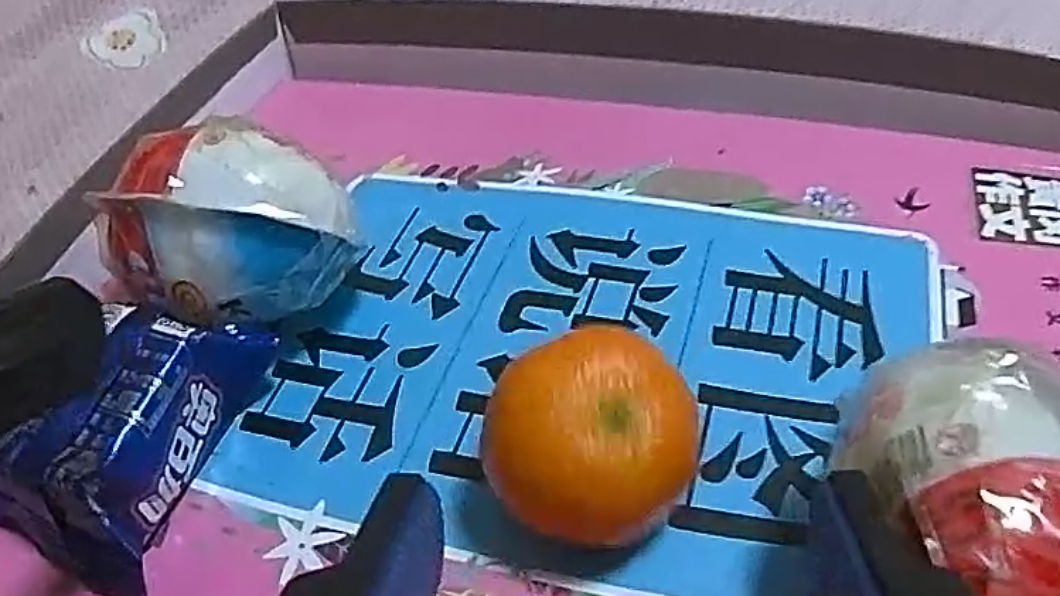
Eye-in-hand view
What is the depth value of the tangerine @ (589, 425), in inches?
about 5.8 inches

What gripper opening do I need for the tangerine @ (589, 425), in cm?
about 3.9 centimetres

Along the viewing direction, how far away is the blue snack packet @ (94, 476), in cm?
about 14.3 centimetres

